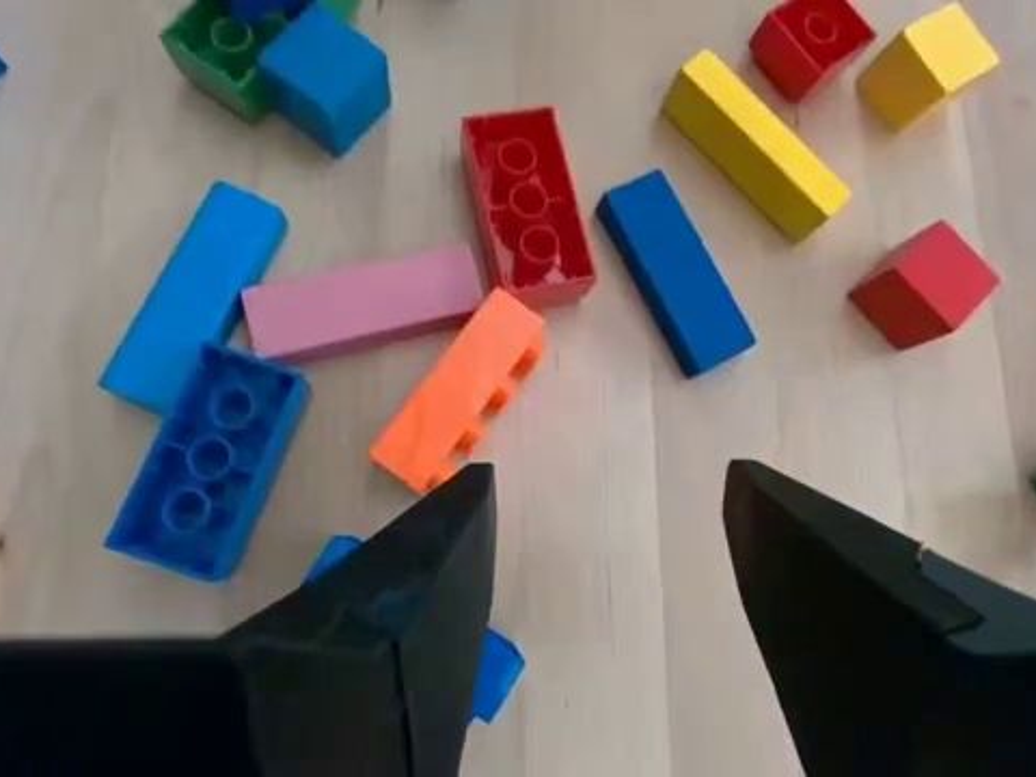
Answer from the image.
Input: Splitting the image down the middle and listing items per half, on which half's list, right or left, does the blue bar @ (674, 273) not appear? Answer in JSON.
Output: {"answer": "left"}
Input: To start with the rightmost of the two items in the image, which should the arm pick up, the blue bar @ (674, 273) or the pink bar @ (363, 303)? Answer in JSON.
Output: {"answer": "the blue bar"}
